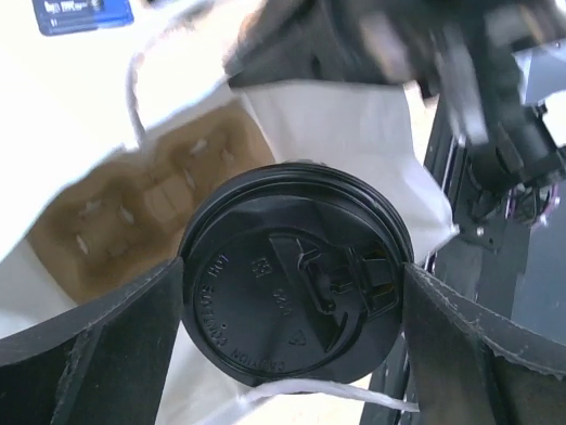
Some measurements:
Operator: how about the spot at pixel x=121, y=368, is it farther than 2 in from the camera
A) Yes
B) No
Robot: A)
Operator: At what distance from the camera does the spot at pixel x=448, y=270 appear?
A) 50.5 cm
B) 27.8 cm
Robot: A)
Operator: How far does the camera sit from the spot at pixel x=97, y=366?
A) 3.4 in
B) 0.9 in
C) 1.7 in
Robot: A)
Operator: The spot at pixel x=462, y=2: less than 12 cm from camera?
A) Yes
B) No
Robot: A)
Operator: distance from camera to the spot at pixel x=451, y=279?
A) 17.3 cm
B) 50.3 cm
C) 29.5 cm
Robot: B)
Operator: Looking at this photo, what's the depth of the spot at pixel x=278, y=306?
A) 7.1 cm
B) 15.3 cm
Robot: B)
